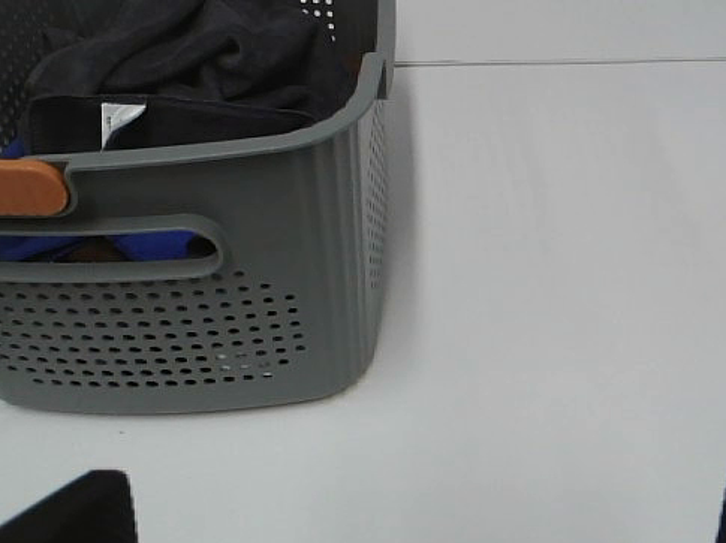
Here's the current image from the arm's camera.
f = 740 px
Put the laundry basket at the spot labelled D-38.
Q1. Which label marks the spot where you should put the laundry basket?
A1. Label D-38

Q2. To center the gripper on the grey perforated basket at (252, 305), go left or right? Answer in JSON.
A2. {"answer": "left"}

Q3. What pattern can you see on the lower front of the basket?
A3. It has rows of small oval holes.

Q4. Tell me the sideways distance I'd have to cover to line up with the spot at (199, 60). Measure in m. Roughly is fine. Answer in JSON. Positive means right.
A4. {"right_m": -0.14}

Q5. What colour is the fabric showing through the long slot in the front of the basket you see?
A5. Most of the fabric showing through the slot is bright blue.

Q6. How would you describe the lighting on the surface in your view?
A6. The surface is brightly and fairly evenly lit, with only soft shadows.

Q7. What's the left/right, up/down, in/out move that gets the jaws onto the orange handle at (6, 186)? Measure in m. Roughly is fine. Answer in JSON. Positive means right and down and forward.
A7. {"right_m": -0.16, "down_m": -0.02, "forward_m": 0.19}

